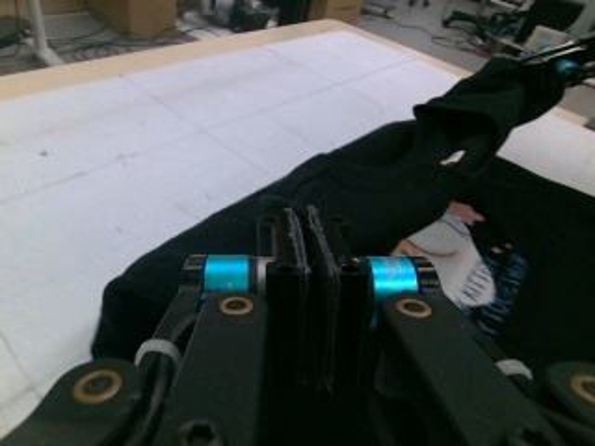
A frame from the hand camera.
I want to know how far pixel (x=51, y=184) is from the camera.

25.3 cm

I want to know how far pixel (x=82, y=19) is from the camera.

219.4 cm

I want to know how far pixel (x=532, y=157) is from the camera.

42.3 cm

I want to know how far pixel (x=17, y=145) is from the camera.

27.6 cm

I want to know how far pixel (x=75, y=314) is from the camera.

18.9 cm

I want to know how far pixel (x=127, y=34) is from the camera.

208.9 cm

